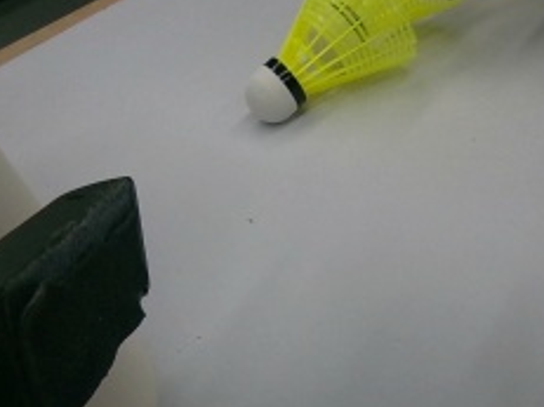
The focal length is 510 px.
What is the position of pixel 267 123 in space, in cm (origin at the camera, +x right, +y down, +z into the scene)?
(-0.1, -3.9, 25.4)

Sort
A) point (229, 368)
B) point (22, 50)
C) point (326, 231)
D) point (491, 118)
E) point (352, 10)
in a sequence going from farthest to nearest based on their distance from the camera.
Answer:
1. point (22, 50)
2. point (352, 10)
3. point (491, 118)
4. point (326, 231)
5. point (229, 368)

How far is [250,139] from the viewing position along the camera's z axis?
0.251m

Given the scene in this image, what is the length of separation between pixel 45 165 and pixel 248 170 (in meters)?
0.115

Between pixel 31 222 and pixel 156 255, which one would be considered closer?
pixel 31 222

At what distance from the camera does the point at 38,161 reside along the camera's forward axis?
0.935 ft

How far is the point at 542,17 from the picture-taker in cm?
27.3

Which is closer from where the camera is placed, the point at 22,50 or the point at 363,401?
the point at 363,401

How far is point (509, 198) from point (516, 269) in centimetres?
3.4

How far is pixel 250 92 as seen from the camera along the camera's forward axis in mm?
245

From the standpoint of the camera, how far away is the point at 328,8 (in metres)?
0.241

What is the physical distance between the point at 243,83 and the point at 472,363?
8.13 inches

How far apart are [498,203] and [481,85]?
8.3cm

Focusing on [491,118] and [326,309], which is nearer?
[326,309]

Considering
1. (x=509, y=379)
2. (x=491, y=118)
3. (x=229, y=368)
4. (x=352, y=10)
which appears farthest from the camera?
(x=352, y=10)

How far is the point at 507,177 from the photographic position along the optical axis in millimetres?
189

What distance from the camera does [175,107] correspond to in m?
0.294

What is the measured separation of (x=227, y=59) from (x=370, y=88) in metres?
0.104

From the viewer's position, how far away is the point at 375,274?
172 mm

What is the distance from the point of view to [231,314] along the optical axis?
175mm

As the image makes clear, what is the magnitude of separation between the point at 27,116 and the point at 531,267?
296 mm

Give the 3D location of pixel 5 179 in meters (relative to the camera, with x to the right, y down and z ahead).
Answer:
(-0.047, -0.004, 0.097)

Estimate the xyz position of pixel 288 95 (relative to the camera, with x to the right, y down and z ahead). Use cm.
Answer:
(0.9, -5.0, 24.1)
